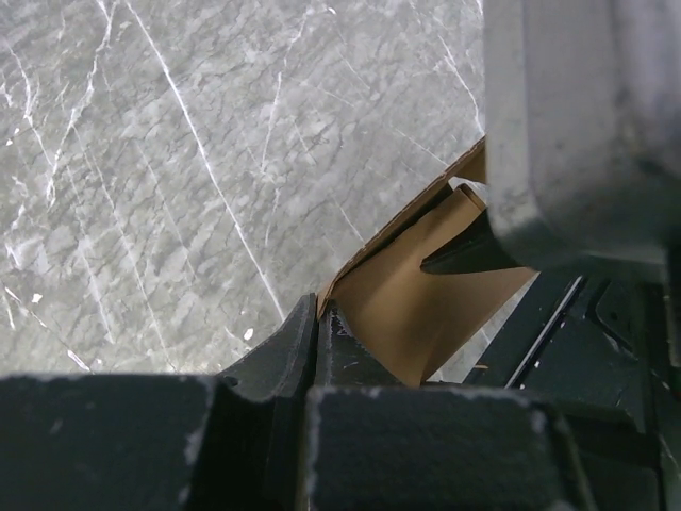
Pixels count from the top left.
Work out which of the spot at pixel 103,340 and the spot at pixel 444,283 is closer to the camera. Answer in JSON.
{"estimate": "spot at pixel 444,283"}
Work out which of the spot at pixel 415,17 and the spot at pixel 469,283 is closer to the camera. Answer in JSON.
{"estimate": "spot at pixel 469,283"}
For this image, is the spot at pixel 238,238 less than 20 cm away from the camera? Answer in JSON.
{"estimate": false}
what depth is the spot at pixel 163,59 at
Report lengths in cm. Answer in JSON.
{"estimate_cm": 33.6}
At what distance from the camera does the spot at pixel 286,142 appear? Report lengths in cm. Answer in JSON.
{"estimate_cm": 32.7}
